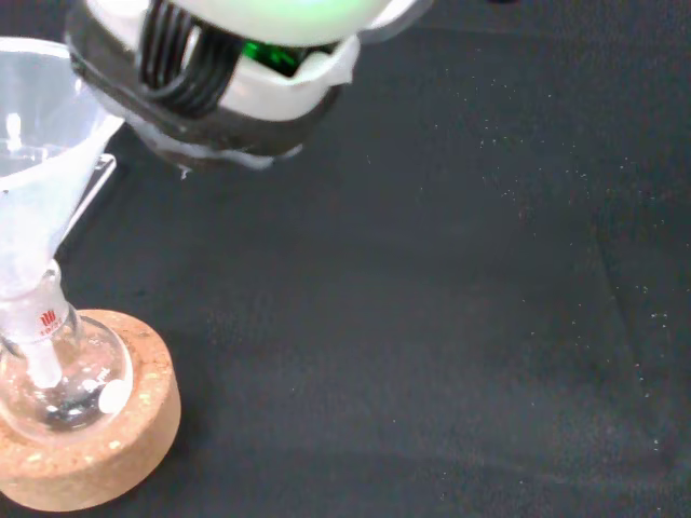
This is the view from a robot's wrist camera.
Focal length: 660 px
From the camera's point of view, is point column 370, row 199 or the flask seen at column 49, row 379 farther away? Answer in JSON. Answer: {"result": "point column 370, row 199"}
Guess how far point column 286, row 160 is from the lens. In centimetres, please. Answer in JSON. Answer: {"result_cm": 41.8}
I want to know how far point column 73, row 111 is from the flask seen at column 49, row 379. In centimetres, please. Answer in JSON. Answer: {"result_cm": 9.6}
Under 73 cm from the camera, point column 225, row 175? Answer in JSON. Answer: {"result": true}
